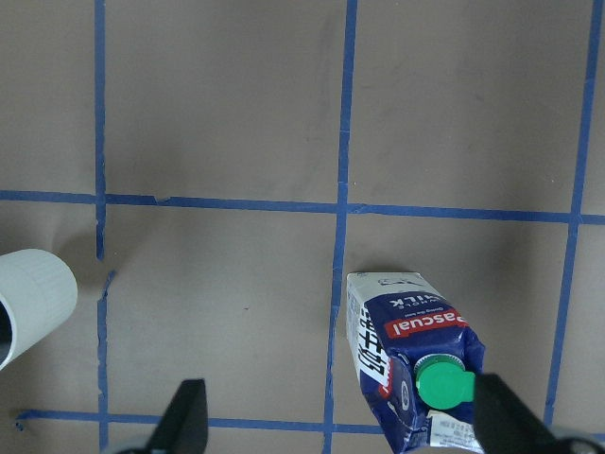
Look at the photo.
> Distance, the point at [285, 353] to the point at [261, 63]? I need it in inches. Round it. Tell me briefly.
~12 inches
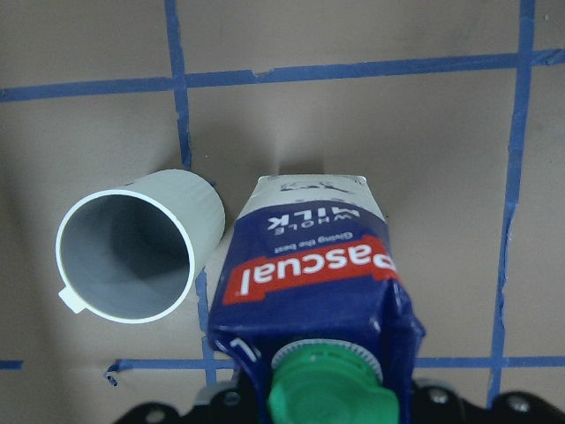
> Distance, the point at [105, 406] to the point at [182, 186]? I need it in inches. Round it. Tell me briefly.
~10 inches
